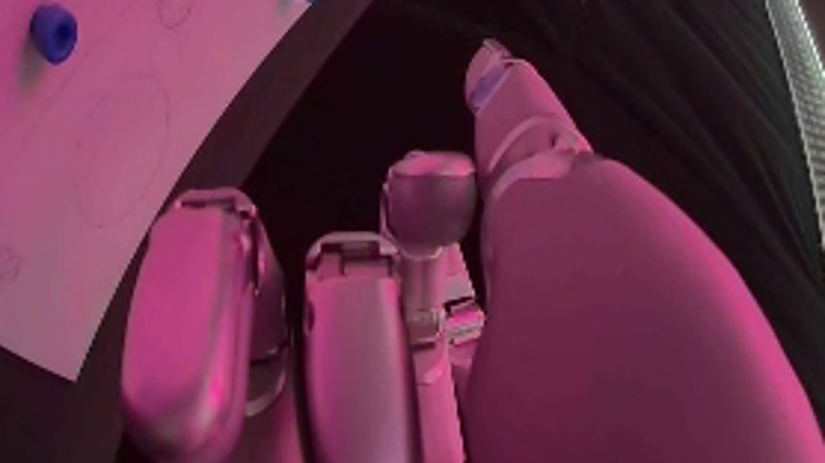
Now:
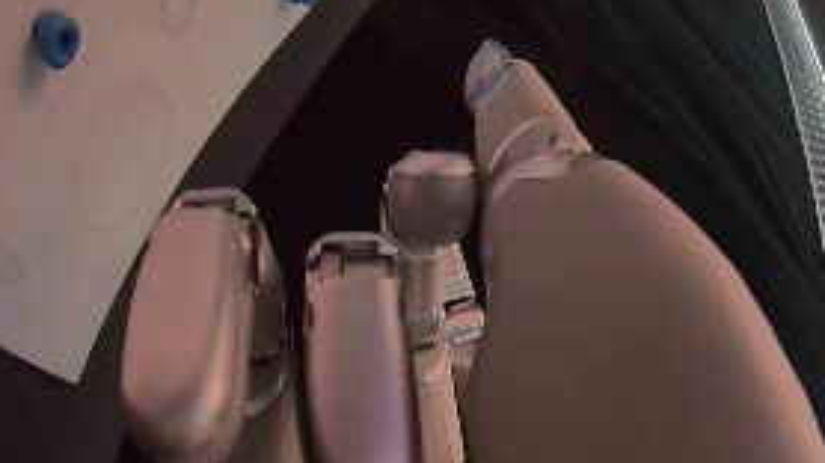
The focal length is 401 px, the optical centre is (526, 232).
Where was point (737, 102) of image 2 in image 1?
[738, 101]
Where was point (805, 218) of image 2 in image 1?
[806, 217]
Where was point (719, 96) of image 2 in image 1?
[720, 95]
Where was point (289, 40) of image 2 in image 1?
[289, 36]
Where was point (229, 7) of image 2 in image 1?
[229, 2]
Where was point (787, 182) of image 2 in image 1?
[788, 181]
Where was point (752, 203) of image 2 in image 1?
[753, 202]
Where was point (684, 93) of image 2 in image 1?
[684, 92]
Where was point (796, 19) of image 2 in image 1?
[796, 16]
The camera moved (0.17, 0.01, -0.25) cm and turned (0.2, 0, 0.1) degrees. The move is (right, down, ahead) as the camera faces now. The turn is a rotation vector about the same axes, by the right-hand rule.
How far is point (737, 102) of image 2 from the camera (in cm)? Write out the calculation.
Match in image 1: (738, 101)
Lens distortion: too large to triangulate
Estimated depth ≈ 147.3 cm
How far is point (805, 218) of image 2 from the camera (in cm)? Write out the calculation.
Match in image 1: (806, 217)
Lens distortion: too large to triangulate
Estimated depth ≈ 151.8 cm
